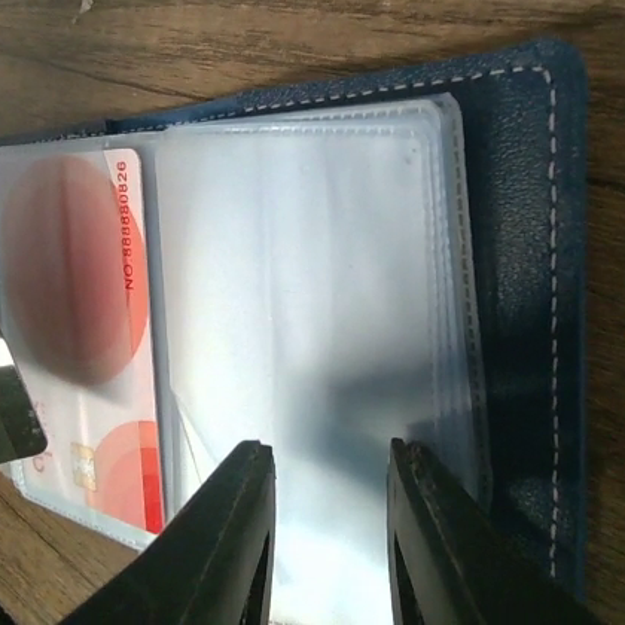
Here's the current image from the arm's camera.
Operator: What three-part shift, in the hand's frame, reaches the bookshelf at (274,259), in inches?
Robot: not in the image
Operator: Any open card holder in view? Return a boolean.
Robot: true
